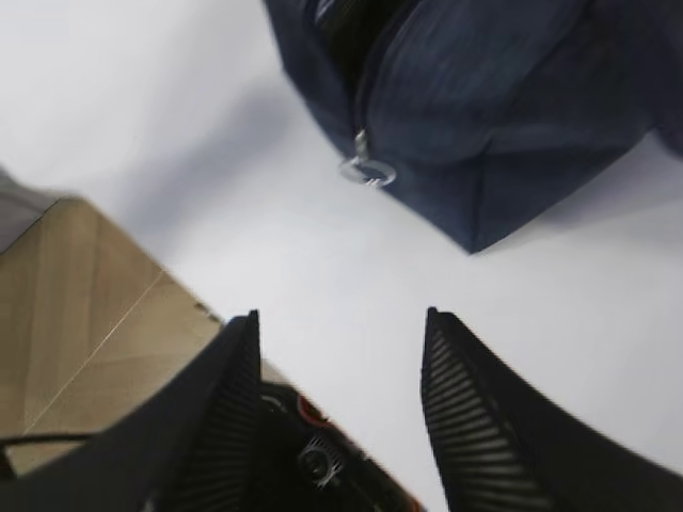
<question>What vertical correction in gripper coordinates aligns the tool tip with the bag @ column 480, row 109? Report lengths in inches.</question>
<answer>1.5 in up.</answer>
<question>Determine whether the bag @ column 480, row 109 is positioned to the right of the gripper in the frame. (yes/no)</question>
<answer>Yes.</answer>
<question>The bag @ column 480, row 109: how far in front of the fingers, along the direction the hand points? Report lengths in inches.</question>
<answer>Approx. 3.2 in.</answer>
